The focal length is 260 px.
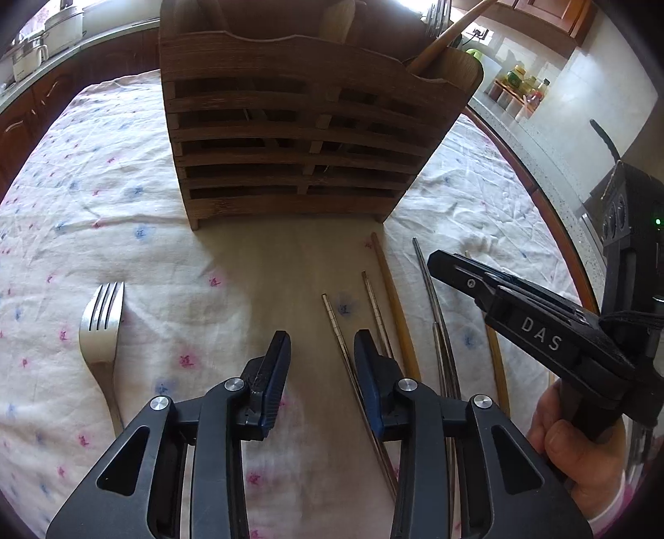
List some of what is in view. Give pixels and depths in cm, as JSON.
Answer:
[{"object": "steel fork", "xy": [102, 327], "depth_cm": 9.3}, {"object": "slatted wooden utensil holder", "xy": [291, 135], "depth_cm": 10.7}]

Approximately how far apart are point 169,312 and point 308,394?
84mm

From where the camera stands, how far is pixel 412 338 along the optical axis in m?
0.15

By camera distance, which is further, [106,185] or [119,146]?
[119,146]

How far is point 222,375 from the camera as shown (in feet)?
0.37

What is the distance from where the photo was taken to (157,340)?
109 millimetres

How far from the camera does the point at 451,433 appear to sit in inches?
2.51

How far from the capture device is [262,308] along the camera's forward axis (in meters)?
0.13

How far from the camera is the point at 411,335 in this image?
14.9cm

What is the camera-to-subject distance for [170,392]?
0.326ft

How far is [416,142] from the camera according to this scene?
124 mm

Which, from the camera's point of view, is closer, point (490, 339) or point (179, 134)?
point (179, 134)

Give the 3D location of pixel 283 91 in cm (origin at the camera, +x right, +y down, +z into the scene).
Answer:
(-1.5, -7.3, 8.5)

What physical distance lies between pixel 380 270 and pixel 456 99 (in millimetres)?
117

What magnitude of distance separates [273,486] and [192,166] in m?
0.16

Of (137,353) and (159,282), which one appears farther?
(159,282)

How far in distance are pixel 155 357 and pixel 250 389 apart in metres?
0.06

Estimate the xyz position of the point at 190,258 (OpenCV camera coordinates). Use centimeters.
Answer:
(-7.5, -0.8, 13.6)
